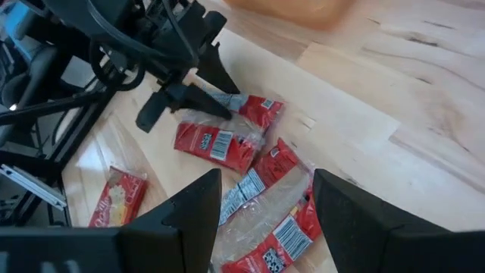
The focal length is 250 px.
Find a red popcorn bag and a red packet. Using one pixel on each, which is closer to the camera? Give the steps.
Red popcorn bag: at (224, 141), depth ≈ 34.2 cm
Red packet: at (297, 231), depth ≈ 25.7 cm
Comparison: 25.7 < 34.2
Answer: red packet
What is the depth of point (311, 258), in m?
0.243
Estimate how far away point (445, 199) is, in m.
0.202
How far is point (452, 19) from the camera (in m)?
0.246
